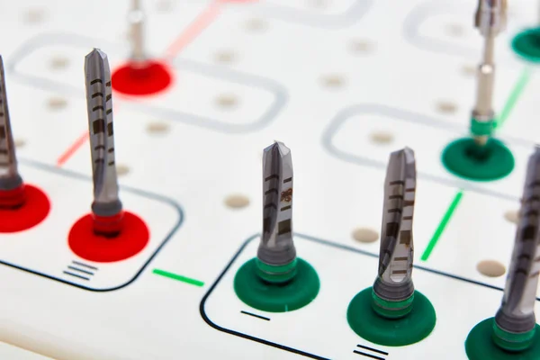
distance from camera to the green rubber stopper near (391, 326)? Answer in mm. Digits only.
148
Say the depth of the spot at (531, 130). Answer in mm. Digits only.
179
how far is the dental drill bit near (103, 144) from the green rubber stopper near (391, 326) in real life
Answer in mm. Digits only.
36
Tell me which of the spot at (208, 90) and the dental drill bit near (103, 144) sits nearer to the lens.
dental drill bit near (103, 144)
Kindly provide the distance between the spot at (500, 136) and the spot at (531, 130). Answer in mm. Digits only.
4
